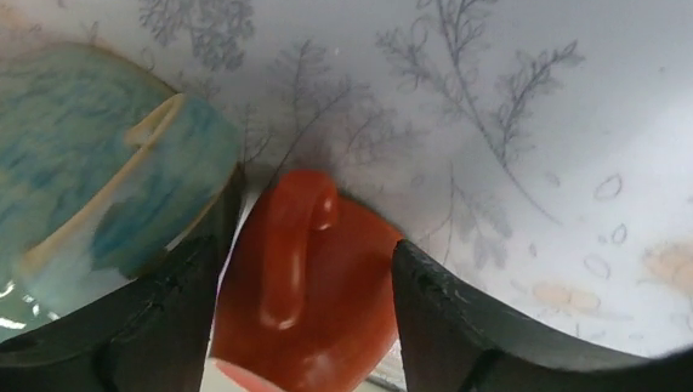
<question>Say how much deeper point 146,114 sits than point 523,37. Tell me briefly.</question>
<answer>Roughly 4.8 centimetres farther from the camera.</answer>
<question>Check whether the distance from the camera to the teal mug at 24,210 is below 20 centimetres. Write 1 for yes and 0 for no.</question>
<answer>1</answer>
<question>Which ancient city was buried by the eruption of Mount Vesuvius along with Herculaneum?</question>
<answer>Pompeii was buried in the eruption of AD 79.</answer>
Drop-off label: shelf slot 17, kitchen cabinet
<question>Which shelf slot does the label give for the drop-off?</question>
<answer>Slot 17</answer>
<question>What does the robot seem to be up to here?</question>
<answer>It seems to be handling or reaching for a red mug.</answer>
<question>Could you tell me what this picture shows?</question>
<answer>A red mug sits between two dark gripper fingers, next to a teal mug with a tan-edged handle, on a pale surface printed with grey sprigs and leaves.</answer>
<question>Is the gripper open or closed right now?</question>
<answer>It is open, with its two fingers well apart.</answer>
<question>Order point 418,260 and the red mug at 310,301 by distance to the camera: which is closest? Tell me briefly.</question>
<answer>Going with point 418,260.</answer>
